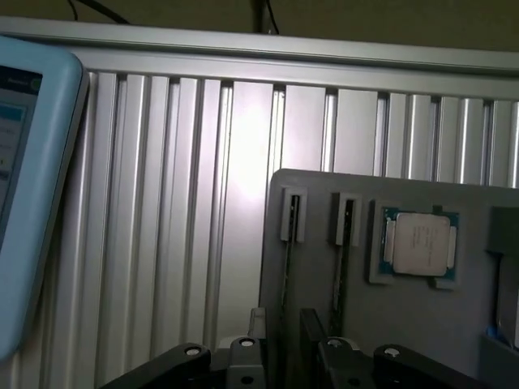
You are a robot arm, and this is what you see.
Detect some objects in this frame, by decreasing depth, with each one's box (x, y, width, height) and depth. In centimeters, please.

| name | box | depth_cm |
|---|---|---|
| gray plastic tray | [260, 170, 259, 207] | 22.9 |
| light blue tablet device | [0, 36, 88, 325] | 20.7 |

